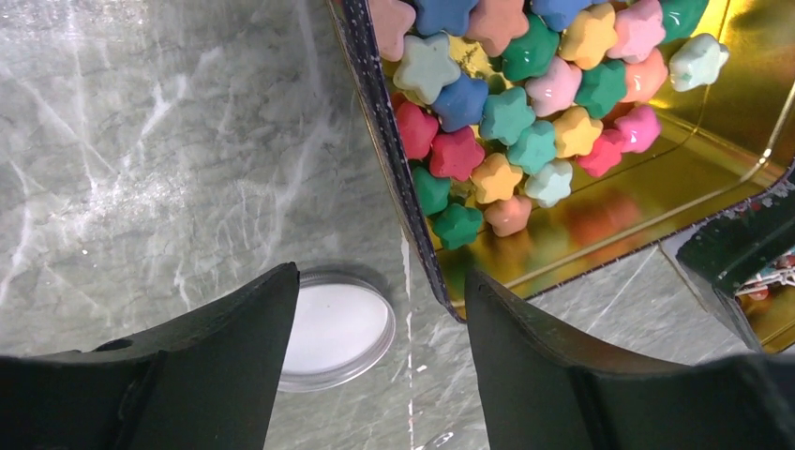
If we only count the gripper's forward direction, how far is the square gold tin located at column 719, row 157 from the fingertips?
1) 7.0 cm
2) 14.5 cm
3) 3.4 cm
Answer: 1
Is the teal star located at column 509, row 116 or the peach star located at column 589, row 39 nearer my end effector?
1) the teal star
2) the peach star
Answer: 1
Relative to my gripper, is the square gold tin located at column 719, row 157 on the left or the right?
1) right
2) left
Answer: 1
